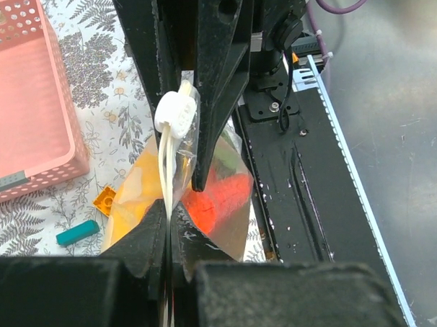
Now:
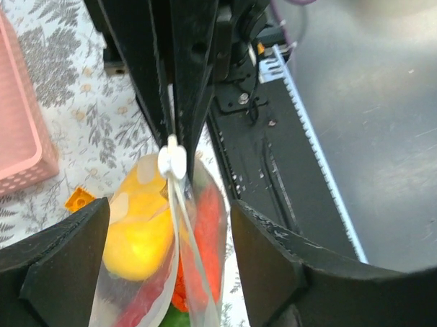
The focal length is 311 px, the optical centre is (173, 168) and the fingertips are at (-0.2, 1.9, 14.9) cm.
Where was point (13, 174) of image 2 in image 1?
[47, 170]
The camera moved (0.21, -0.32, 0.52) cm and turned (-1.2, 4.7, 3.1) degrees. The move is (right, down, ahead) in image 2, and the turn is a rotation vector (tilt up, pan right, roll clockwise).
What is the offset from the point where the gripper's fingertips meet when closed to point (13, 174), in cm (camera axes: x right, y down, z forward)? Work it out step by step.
Same point in image 1: (47, 170)
Lens distortion: small
Without the rotation = (47, 170) rotated by (1.2, -4.7, -3.1) degrees = (16, 171)
Shift in x = 16 - 13 = 3 px, too small to triangulate
Estimated depth ~ 34.0 cm
Right of the camera = (x - centre x) * depth / focal length = (13 - 173) * 34.0 / 311 = -17.5 cm
Down from the camera = (y - centre y) * depth / focal length = (174 - 168) * 34.0 / 311 = 0.7 cm
From the fingertips = (right, down, depth) - fingertips = (-17.5, 0.7, 34.0) - (-0.2, 1.9, 14.9) = (-17.3, -1.2, 19.1) cm
Between the fingers? no
